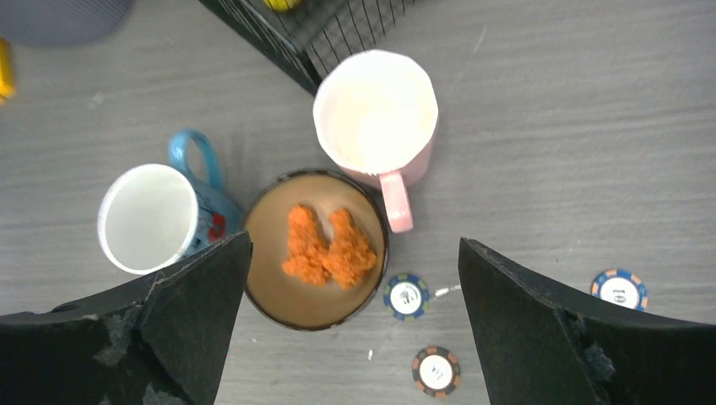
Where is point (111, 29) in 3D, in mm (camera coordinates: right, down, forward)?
(-297, -209, 432)

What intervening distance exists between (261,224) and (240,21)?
215 millimetres

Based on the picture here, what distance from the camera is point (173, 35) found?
419 mm

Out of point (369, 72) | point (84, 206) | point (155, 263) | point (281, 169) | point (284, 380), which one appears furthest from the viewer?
point (84, 206)

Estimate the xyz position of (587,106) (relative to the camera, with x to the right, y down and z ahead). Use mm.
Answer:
(202, -86, 322)

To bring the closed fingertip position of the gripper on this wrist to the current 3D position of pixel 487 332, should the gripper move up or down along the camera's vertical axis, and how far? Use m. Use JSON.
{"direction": "down", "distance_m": 0.024}

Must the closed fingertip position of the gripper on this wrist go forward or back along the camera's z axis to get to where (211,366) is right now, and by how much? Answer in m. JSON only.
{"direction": "back", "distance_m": 0.037}

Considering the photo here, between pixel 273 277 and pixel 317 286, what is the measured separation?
0.121 feet

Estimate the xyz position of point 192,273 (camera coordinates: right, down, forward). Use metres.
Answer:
(-0.046, 0.019, 0.100)

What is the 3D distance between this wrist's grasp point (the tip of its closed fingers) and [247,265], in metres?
0.044

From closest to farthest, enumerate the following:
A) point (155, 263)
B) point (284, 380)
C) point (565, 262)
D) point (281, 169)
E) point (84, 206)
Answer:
point (155, 263)
point (565, 262)
point (284, 380)
point (281, 169)
point (84, 206)

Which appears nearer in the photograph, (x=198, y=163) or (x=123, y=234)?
(x=123, y=234)

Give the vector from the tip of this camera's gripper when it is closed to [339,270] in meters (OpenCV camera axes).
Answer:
(-0.013, 0.035, 0.135)

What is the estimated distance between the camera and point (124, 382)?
0.071 m

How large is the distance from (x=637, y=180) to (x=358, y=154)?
0.245 metres

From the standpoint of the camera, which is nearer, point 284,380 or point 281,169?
point 284,380

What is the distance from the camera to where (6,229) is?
0.418 metres

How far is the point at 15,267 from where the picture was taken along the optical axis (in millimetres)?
407

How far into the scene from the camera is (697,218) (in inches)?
11.54

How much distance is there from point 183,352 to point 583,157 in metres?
0.337

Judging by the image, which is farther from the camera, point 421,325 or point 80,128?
point 80,128

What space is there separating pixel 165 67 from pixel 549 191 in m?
0.425

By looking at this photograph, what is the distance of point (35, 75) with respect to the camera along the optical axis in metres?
0.448

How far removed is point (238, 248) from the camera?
137mm

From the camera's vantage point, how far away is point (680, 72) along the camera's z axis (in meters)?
0.312

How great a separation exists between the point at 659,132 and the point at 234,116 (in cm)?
39.8

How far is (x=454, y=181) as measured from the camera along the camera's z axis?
1.092ft
